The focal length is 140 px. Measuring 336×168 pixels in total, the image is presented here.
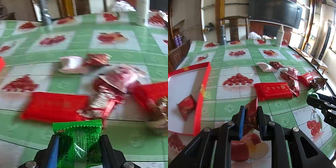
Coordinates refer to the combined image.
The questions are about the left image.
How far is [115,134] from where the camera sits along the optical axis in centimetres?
17.4

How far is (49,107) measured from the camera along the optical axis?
20.2cm

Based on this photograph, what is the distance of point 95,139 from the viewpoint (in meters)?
0.108

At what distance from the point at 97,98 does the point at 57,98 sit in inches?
2.49

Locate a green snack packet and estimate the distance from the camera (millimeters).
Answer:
(79,147), 103 millimeters

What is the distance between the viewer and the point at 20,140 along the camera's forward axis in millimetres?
180

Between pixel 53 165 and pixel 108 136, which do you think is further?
pixel 108 136

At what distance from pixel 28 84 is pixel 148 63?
260mm

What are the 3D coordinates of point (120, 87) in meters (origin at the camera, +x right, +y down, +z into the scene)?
(0.058, 0.005, 0.216)

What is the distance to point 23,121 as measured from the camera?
206mm

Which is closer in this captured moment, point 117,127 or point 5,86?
point 117,127

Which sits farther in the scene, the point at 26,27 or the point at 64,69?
the point at 26,27

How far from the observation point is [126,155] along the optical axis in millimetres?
150

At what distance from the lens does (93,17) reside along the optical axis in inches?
21.61

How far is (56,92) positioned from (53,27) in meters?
0.389

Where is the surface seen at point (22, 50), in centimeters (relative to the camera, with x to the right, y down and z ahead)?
(-19.3, -11.3, 40.9)

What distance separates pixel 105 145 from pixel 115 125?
9.8 cm

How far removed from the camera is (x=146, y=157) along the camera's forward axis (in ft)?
0.472
